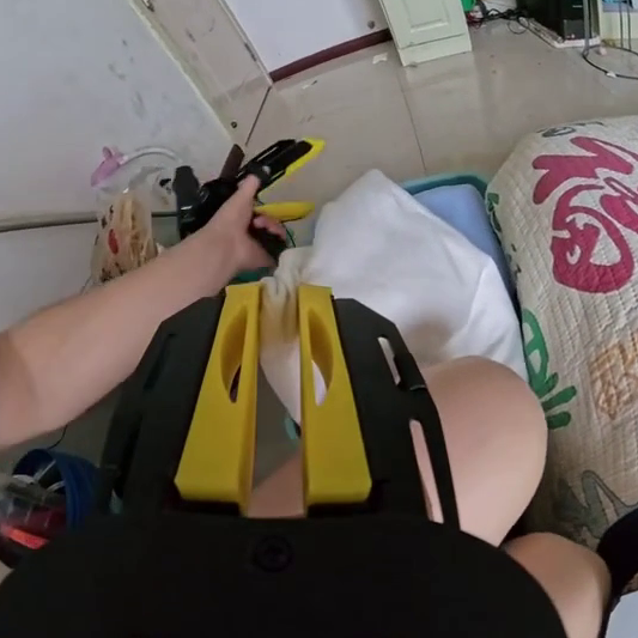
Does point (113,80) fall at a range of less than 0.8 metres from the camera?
No.
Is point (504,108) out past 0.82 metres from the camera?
Yes.
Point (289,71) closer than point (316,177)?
No.
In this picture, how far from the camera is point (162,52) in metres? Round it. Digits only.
1.4
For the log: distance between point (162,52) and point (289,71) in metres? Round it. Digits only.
1.7
